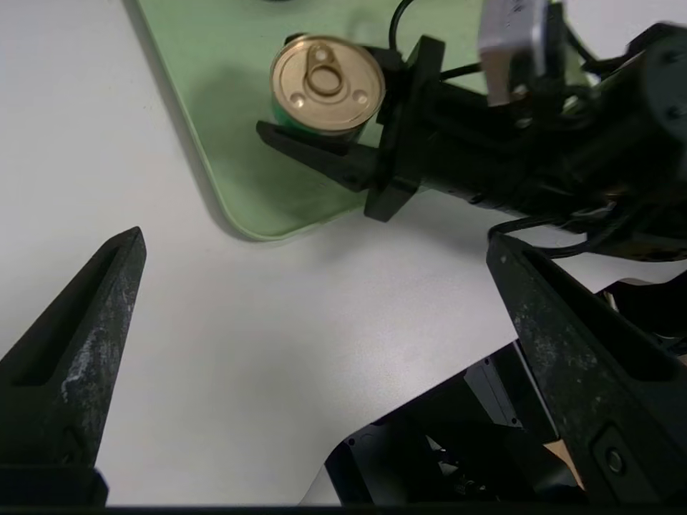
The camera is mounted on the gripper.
Query: Grasp planning: width of the gold-lidded green food can? Roughly is fine. Reply in plain English.
Result: 7 cm, roughly.
Query: Checking: how far is the gold-lidded green food can from my camera right now? Roughly is fine. Reply in plain English.
Result: About 27 cm.
